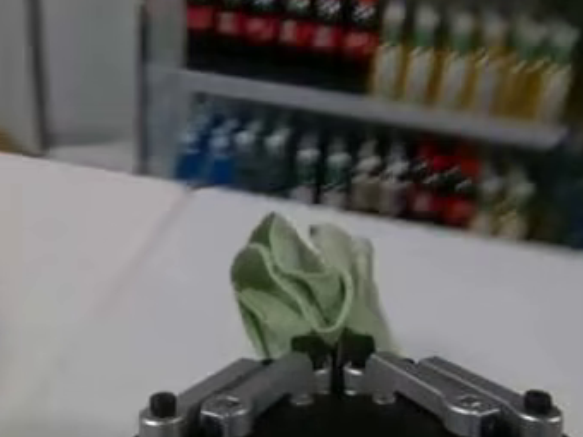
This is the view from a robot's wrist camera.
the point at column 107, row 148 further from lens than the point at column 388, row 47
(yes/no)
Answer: yes
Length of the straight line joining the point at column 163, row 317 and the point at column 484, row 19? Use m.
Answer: 1.08m
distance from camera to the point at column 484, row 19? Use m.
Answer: 1.22m
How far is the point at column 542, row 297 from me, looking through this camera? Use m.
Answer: 0.51m
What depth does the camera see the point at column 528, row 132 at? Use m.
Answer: 1.22m
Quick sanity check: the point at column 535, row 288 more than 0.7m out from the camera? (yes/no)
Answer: no
